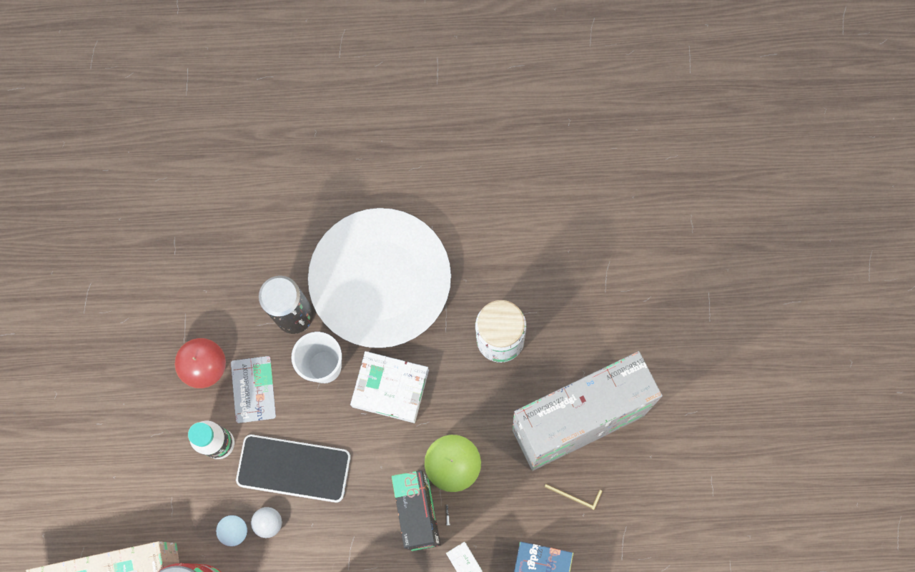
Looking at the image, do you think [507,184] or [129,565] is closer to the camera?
[129,565]

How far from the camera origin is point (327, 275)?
1807 millimetres

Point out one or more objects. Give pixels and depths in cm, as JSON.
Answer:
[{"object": "cup", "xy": [317, 357], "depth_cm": 179.0}, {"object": "bottle", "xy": [211, 440], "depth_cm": 166.5}]

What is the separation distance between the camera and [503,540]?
1.73m

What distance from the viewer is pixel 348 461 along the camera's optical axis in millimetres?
1755

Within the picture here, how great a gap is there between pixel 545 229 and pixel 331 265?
30.2 cm

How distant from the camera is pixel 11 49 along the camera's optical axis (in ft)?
6.25

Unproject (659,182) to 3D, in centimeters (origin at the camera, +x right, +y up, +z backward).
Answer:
(28.2, 14.4, -183.4)

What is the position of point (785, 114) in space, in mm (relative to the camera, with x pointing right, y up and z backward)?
(462, 242, -1851)

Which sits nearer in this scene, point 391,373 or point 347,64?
point 391,373

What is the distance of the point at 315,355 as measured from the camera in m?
1.79

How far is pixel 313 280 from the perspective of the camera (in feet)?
5.89

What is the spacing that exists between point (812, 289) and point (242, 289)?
784 millimetres

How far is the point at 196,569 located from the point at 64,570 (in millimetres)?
176

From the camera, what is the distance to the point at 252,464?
1757 millimetres

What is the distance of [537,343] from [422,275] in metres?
0.18

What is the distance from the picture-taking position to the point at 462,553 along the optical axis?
1.66 m

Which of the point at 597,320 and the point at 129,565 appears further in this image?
the point at 597,320
